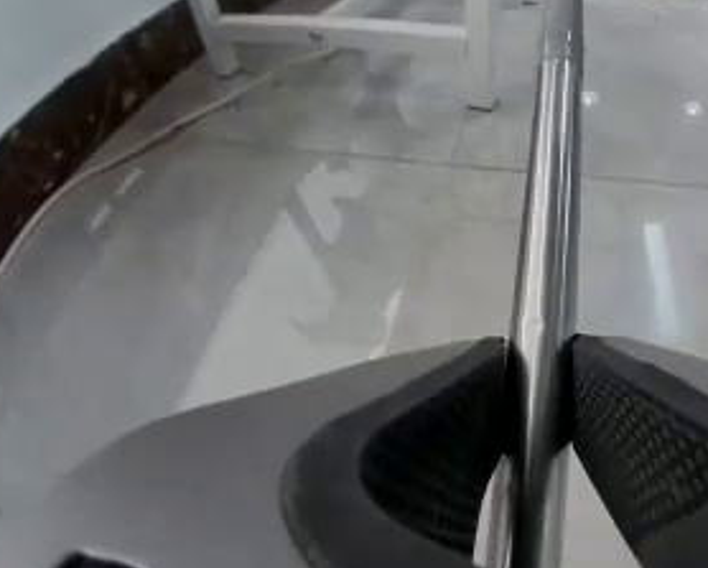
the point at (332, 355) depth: 26.5 cm
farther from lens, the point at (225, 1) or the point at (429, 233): the point at (225, 1)
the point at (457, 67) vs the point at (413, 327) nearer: the point at (413, 327)
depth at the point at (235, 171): 39.3 cm
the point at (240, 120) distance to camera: 44.2 cm
